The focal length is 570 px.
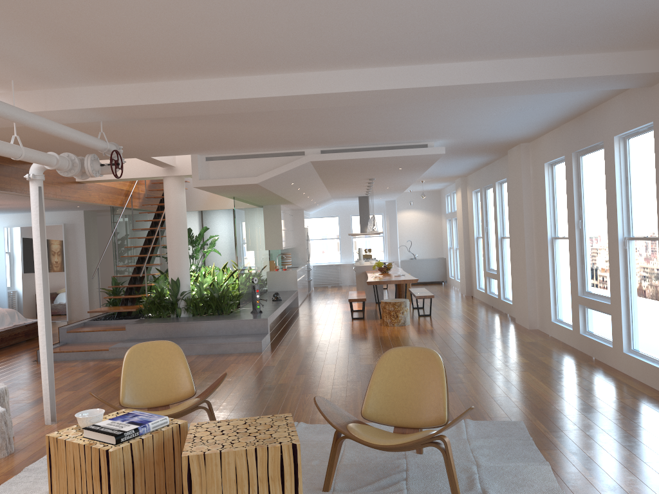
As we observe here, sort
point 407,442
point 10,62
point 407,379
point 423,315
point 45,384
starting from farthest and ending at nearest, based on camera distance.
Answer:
point 423,315, point 45,384, point 10,62, point 407,379, point 407,442

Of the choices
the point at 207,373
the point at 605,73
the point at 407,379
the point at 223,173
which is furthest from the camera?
the point at 223,173

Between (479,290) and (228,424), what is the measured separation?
32.4ft

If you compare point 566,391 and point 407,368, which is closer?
point 407,368

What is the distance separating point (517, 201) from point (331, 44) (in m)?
5.50

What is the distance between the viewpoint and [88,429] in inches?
115

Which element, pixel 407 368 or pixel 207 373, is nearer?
pixel 407 368

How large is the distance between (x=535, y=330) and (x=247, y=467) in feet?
21.1

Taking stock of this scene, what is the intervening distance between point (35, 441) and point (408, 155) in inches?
210

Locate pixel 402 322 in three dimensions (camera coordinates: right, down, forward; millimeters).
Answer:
(1179, 1221, 9212)

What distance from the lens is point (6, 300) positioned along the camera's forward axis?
487 inches

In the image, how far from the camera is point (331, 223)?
17.7 m

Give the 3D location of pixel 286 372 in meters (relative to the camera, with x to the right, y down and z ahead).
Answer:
(-0.48, 1.41, 6.42)

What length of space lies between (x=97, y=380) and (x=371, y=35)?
4.95 meters

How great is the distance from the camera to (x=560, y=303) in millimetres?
7544

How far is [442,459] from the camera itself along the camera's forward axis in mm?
3714

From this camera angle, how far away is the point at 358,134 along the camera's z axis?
6.87 metres

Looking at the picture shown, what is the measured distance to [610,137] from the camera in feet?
18.6

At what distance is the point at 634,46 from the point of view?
4.28 m

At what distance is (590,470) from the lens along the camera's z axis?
3.44 metres

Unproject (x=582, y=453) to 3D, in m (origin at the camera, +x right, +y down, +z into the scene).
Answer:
(1.65, 1.34, 3.71)

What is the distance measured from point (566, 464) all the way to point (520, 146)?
565cm
